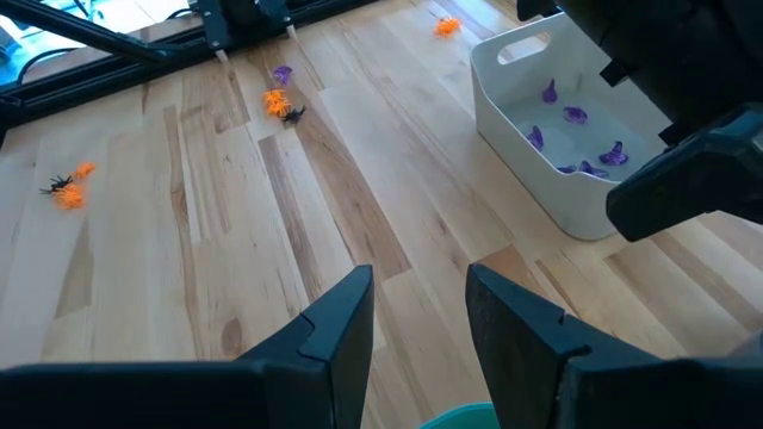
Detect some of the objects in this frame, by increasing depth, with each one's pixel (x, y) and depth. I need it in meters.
white plastic bin: [544, 111], 0.398 m
orange plastic spider: [72, 197], 0.423 m
orange plastic spider: [84, 169], 0.452 m
orange plastic spider: [280, 109], 0.465 m
orange plastic spider: [274, 95], 0.481 m
orange plastic spider: [445, 28], 0.524 m

